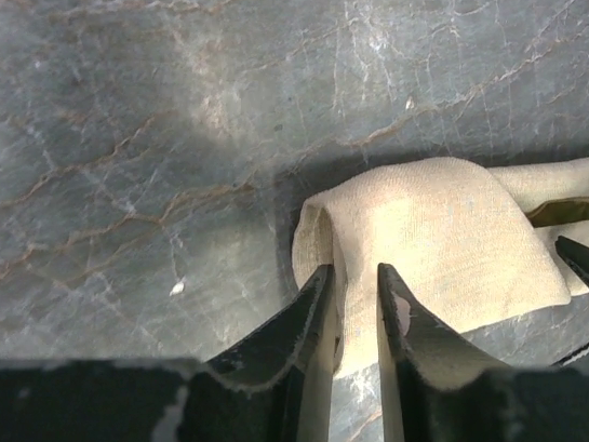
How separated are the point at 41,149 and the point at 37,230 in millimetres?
23

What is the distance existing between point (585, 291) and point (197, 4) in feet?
0.849

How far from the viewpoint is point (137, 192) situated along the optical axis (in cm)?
14.3

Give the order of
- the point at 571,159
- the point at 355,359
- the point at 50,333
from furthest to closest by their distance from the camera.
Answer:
the point at 571,159, the point at 355,359, the point at 50,333

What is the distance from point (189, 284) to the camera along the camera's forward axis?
16.3 cm

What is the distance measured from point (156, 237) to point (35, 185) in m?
0.035

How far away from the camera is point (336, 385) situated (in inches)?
8.64

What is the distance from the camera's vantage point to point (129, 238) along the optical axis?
147 millimetres

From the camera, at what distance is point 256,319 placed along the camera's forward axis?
182mm

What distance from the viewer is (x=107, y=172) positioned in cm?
13.7

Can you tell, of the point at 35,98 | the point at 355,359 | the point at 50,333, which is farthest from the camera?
the point at 355,359

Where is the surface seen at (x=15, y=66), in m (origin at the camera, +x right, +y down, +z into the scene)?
(-0.064, -0.036, 0.118)

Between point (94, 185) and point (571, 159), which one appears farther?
point (571, 159)

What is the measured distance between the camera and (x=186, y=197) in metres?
0.150

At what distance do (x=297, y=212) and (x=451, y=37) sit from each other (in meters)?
0.088

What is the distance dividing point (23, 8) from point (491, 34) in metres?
0.156

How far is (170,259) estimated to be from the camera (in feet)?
0.511

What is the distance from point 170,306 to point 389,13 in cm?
12.3

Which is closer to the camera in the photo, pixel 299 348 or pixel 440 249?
pixel 299 348

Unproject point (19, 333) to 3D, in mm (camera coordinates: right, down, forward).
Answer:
(-77, 32, 145)

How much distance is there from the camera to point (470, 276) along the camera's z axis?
0.636 feet

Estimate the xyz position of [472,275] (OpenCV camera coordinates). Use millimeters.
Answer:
(77, 23, 194)

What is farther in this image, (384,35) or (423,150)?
(423,150)
